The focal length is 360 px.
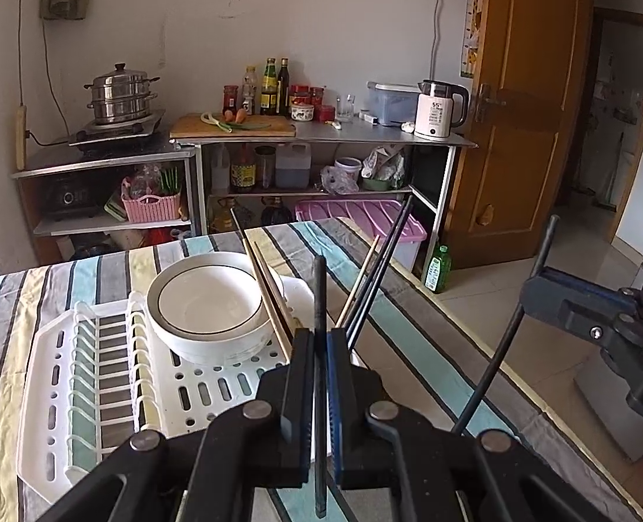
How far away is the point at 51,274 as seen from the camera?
48.6 cm

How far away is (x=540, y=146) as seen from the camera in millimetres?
1590

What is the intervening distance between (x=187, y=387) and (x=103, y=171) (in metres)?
1.193

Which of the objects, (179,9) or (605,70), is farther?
(605,70)

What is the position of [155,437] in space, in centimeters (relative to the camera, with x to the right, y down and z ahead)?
(-3.7, 4.0, 6.8)

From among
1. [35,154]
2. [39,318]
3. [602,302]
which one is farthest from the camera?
[35,154]

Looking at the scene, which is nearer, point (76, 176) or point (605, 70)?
point (76, 176)

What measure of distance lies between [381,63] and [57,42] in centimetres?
154.5

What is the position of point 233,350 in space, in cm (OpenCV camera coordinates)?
(-8.6, 8.9, 34.2)

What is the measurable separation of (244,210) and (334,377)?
5.395ft

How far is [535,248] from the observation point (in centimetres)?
201.7

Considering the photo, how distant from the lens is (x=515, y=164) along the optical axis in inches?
63.22

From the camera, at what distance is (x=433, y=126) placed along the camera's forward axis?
1.307 metres

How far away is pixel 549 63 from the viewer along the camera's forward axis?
1322 mm

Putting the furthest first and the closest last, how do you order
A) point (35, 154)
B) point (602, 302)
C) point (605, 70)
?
point (605, 70) > point (35, 154) > point (602, 302)

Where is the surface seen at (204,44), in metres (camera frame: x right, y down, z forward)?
(-0.514, -0.939, 1.310)

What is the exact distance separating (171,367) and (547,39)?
1935 millimetres

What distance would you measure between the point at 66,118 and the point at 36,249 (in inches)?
24.75

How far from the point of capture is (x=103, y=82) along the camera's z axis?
3.336 feet

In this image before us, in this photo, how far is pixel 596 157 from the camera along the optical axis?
9.358 ft

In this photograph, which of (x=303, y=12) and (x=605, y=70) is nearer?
(x=303, y=12)

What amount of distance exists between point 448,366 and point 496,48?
145.9cm

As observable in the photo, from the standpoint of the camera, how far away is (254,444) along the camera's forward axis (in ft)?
0.242
